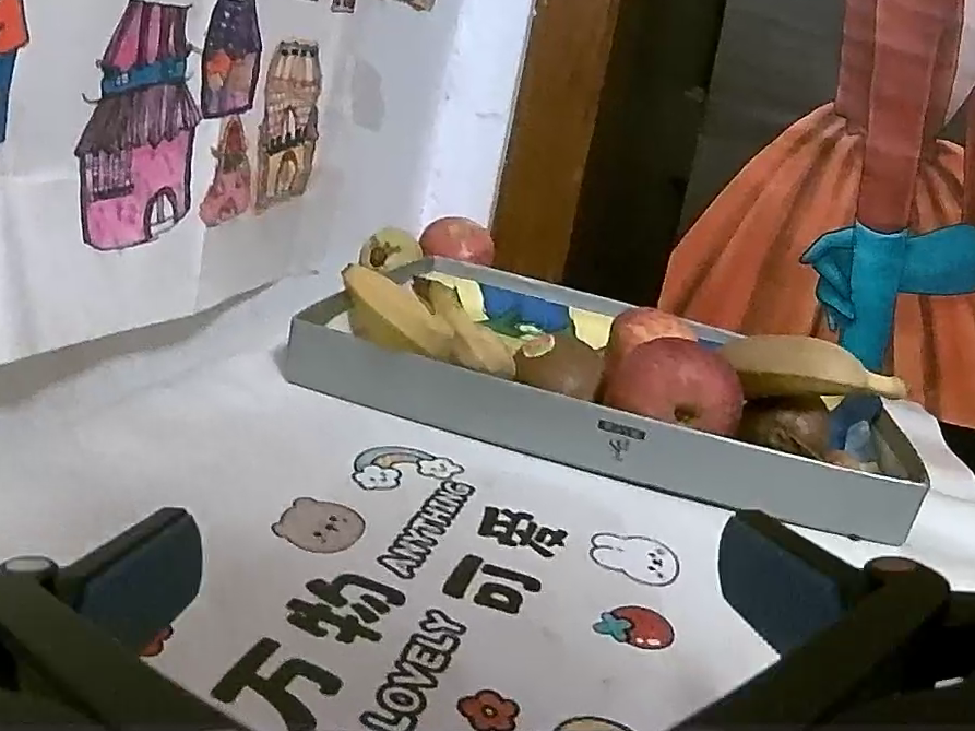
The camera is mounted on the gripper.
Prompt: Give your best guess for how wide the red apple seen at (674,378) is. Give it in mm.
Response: Close to 43 mm.

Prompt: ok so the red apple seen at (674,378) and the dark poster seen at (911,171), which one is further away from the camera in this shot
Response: The farther one is the dark poster.

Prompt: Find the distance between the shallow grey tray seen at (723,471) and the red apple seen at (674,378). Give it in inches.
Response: Straight line: 2.1 in.

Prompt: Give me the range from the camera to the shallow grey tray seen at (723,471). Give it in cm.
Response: Somewhere near 37.7 cm.

